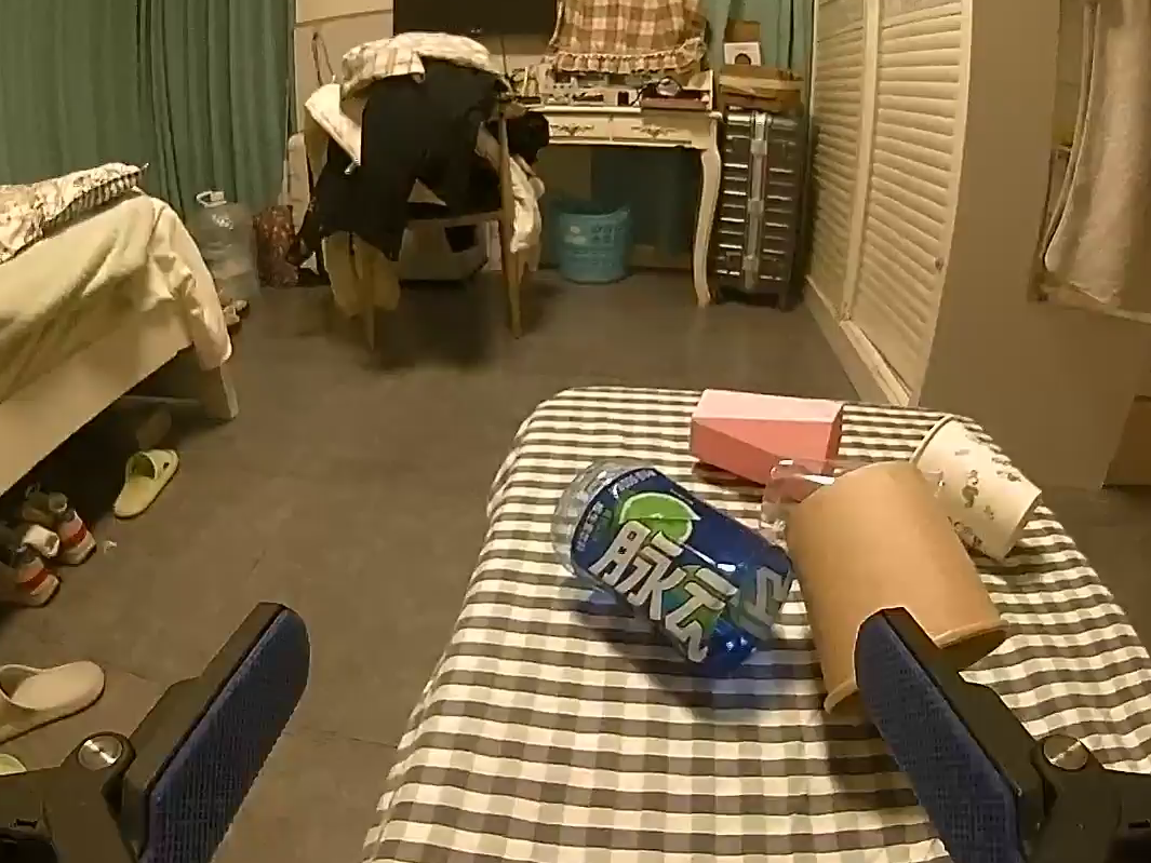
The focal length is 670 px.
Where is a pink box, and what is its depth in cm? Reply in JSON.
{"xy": [768, 427], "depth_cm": 41.8}
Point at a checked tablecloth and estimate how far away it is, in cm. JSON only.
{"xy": [660, 816], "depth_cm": 23.0}
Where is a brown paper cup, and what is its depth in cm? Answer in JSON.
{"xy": [892, 572], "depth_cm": 23.6}
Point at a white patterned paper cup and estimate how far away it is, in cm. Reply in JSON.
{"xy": [979, 488], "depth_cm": 35.1}
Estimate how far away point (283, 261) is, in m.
2.571
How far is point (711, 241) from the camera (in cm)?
231.5
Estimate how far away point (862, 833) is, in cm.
21.4
